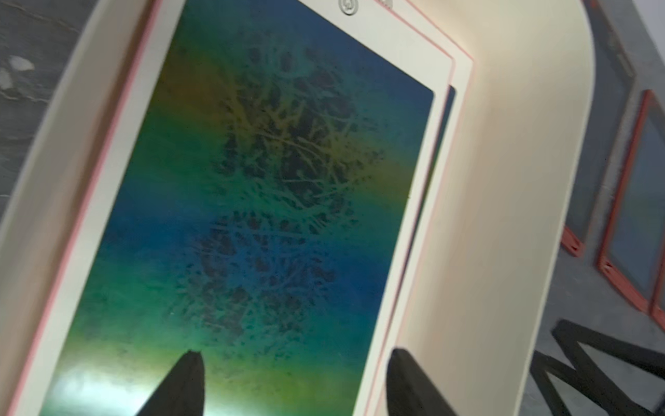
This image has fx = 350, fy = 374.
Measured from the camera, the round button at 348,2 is 200 mm away.
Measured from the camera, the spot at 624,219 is 466 mm away.
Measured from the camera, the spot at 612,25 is 416 mm away.
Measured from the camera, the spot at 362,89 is 210 mm away.
